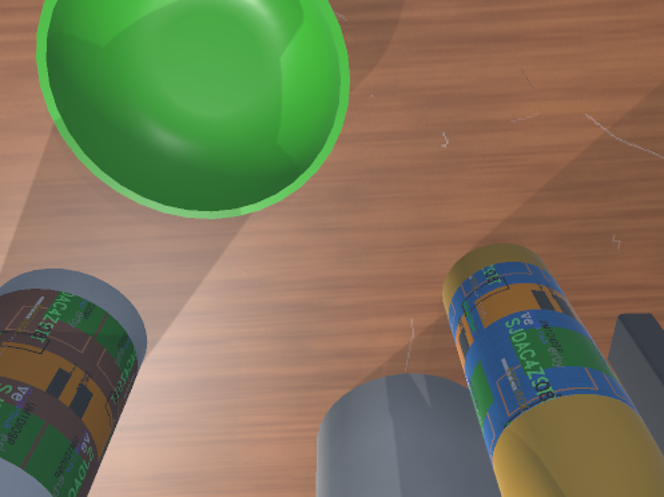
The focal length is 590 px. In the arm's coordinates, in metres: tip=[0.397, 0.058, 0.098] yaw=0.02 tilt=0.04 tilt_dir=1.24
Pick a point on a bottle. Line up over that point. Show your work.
Bottle: at (555, 412)
Spot straight below the gripper: (308, 119)
Offset right in the image ≈ 0.069 m
Offset up in the image ≈ -0.063 m
Image right, in the arm's axes = (cos(yaw), sin(yaw)) = (cos(0.02), sin(0.02)) = (1.000, 0.020)
Image up, in the arm's axes = (-sin(yaw), cos(yaw)) = (-0.020, 1.000)
Move = offset right * image right + offset up * image up = 0.069 * (1.000, 0.020) + (-0.063) * (-0.020, 1.000) = (0.070, -0.062) m
Goal = tip + move = (0.397, 0.058) + (0.070, -0.062) = (0.467, -0.004) m
Length of the move = sqrt(0.070^2 + (-0.062)^2) = 0.094 m
Lined up before moving (within 0.02 m)? 0.094 >= 0.02, so no
